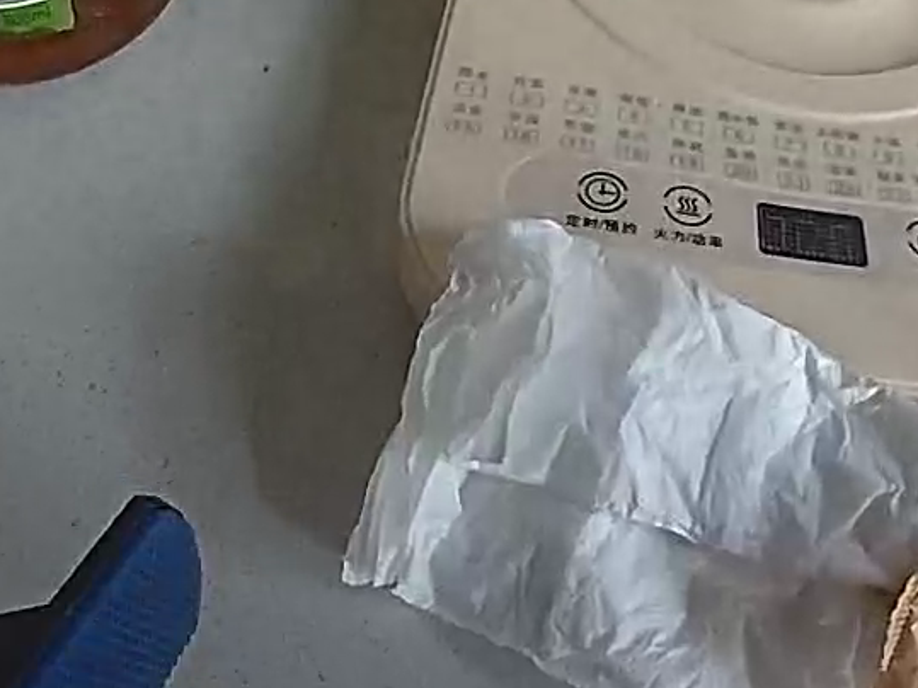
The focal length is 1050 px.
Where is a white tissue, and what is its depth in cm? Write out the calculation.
Location: (624, 475)
Edges: (570, 683), (748, 307)
Span in the image = sqrt((748 - 570)^2 + (683 - 307)^2) = 416 px
True span ≈ 7.3 cm
Distance = focal length * true span / span in the image = 1050 * 7.3 / 416 = 18.4 cm
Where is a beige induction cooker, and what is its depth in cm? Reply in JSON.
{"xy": [757, 38], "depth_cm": 24.8}
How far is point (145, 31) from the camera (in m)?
0.255
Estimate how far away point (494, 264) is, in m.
0.171
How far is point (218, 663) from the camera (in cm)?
16.5
